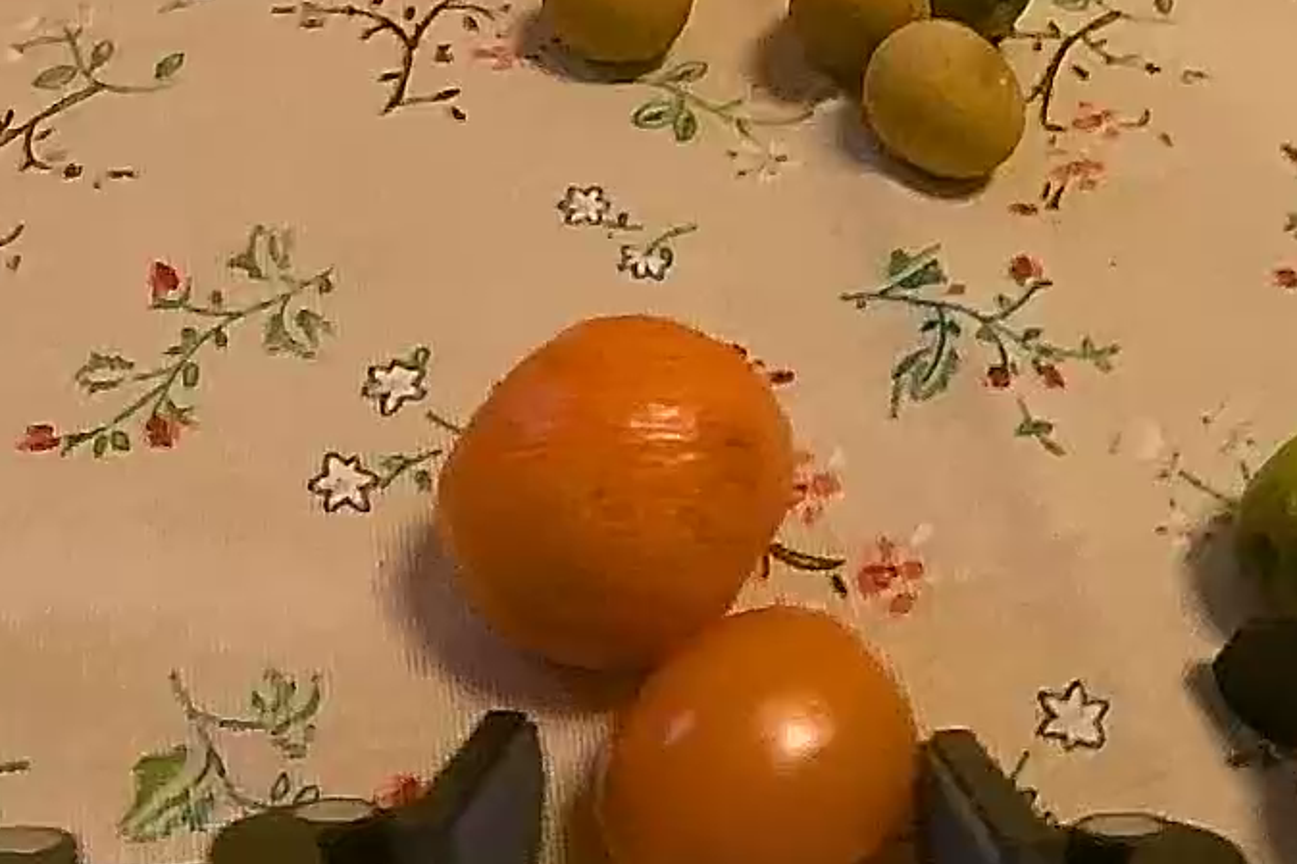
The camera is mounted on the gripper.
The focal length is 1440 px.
**Question:** Tell me the distance from the camera to the orange fruit @ (614,485). Give it in cm.
**Answer:** 15.6

**Question:** What width must the gripper clear to close on the orange fruit @ (614,485) (cm)?
**Answer:** 3.6

